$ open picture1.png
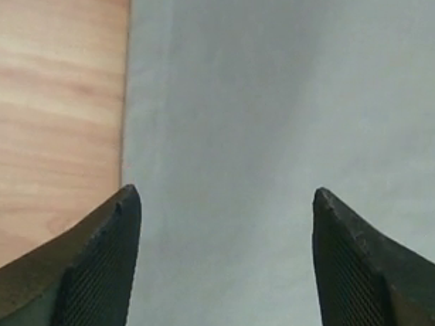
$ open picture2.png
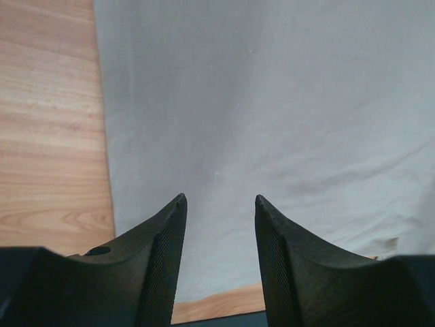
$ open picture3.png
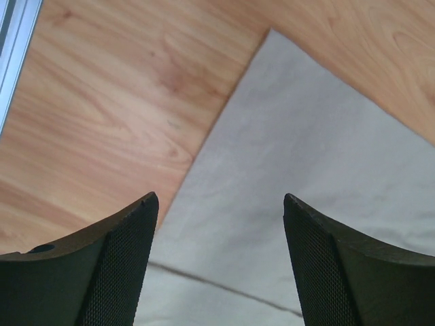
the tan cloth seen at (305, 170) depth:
26.2cm
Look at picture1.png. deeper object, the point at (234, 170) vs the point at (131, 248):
the point at (234, 170)
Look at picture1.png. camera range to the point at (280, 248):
35.4cm
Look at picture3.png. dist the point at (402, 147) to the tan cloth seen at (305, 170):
9.9cm
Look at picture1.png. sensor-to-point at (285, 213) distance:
34.4cm
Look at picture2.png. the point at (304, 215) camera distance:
32.2cm
